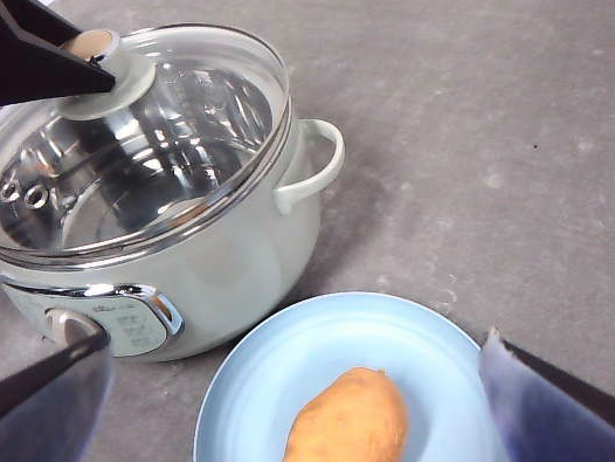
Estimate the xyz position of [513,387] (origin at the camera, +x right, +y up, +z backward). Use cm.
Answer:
(4.4, -3.3, -11.2)

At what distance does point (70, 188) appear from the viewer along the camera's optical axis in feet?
1.419

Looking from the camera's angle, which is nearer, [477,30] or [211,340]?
[211,340]

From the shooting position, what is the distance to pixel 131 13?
80.9 cm

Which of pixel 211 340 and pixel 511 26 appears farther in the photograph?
pixel 511 26

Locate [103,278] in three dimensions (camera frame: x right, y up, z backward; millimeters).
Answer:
(-119, -28, -305)

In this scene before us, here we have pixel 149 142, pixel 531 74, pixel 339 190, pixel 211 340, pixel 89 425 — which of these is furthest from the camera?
pixel 531 74

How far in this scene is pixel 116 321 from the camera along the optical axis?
324 millimetres

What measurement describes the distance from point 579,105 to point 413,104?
0.510ft

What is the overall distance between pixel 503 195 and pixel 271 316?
22.8 centimetres

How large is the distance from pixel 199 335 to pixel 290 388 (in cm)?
7.5

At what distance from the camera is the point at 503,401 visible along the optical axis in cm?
11.6

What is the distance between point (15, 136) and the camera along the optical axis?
407mm

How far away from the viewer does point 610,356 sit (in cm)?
35.4

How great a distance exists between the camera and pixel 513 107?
0.528 meters

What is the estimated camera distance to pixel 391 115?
0.553 meters

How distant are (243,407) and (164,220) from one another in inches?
5.79

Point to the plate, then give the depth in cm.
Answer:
(264, 387), 37.2 cm
